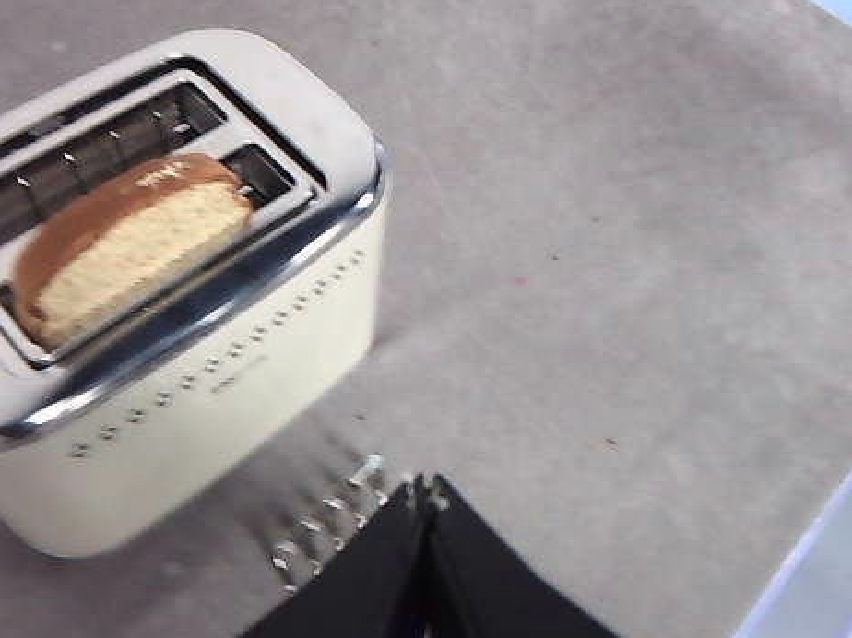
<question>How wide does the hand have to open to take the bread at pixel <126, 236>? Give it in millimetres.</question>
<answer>Just about 49 millimetres.</answer>
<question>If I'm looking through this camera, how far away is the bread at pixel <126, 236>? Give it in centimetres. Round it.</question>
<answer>Around 35 centimetres.</answer>
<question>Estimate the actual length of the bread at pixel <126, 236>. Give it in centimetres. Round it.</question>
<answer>It's 11 centimetres long.</answer>
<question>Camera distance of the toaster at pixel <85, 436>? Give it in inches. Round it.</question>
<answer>The camera is 14 inches from the toaster at pixel <85, 436>.</answer>
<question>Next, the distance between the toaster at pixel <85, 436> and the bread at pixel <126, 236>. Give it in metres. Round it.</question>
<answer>It comes to 0.09 metres.</answer>
